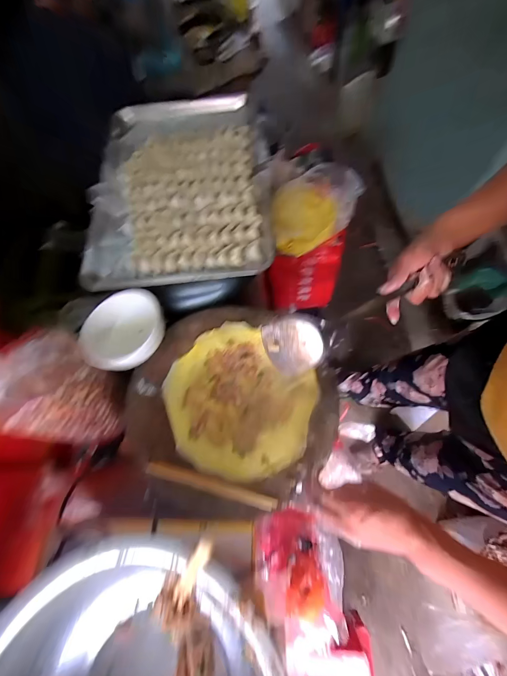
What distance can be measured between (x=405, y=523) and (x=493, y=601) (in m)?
0.081

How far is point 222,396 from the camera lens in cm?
51.5

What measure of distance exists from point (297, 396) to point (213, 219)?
411 millimetres

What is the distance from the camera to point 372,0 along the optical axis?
5.762ft

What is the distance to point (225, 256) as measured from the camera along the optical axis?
56.0 cm

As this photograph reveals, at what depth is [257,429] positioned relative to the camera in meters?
0.493

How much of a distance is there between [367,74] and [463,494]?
197.7cm

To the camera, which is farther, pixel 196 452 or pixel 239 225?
pixel 239 225

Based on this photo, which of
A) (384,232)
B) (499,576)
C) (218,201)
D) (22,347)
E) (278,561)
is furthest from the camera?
(384,232)

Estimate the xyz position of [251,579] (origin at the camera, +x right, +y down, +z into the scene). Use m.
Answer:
(-0.002, 0.351, 0.405)

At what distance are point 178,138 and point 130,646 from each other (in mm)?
960

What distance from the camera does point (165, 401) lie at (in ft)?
1.648

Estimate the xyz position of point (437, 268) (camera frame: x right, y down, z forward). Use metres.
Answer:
(0.256, -0.097, 0.387)

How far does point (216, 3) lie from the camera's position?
1.368 metres

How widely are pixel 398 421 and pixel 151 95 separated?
1931 mm

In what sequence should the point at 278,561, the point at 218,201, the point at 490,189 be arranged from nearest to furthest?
1. the point at 490,189
2. the point at 278,561
3. the point at 218,201

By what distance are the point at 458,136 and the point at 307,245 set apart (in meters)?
0.571

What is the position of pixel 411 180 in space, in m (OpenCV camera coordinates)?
(0.573, -0.573, 1.008)

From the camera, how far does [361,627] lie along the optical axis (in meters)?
0.634

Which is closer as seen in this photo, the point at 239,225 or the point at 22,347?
the point at 22,347

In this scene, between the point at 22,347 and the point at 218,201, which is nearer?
the point at 22,347

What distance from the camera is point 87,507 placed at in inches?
21.30

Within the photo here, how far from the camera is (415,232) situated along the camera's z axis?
45.45 inches
